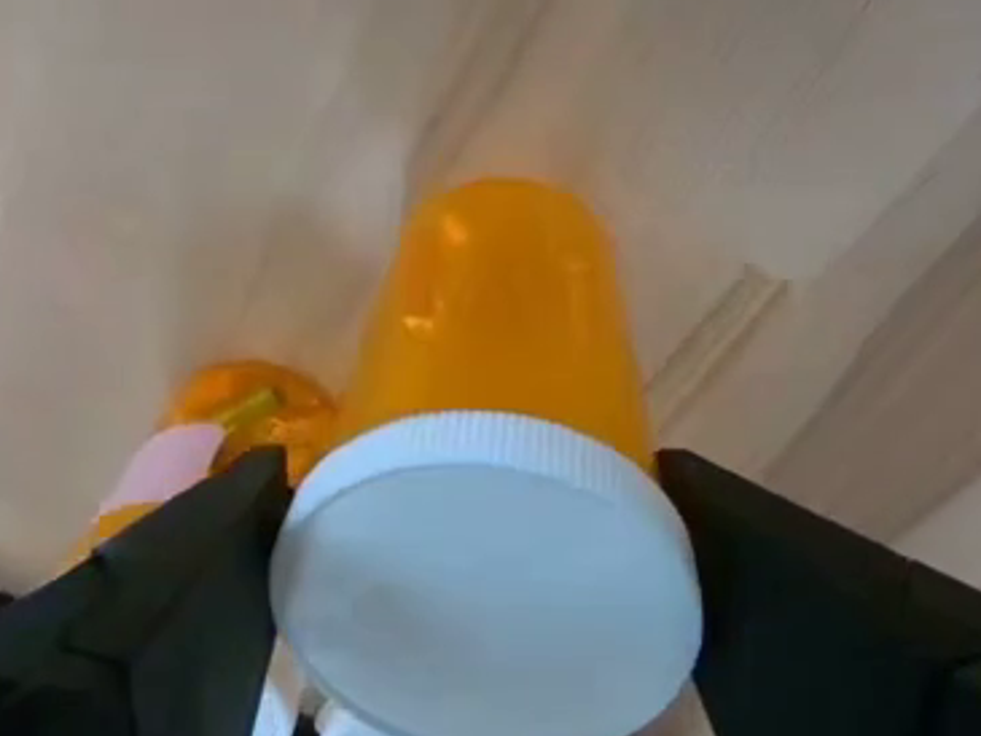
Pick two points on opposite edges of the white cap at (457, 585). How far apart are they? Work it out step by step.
True size ≈ 4.0 cm
Edges: (272, 585), (694, 585)
Size in pixels = 694 - 272 = 422 px
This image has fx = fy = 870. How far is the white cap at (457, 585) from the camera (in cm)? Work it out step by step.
Distance = focal length · true size / size in pixels = 870 · 4.0 / 422 = 8.2 cm
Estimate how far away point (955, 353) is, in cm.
16.4
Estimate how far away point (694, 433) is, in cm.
18.3
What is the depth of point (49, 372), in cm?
19.5
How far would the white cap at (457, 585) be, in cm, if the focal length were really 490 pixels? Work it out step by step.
Distance = focal length · true size / size in pixels = 490 · 4.0 / 422 = 4.6 cm
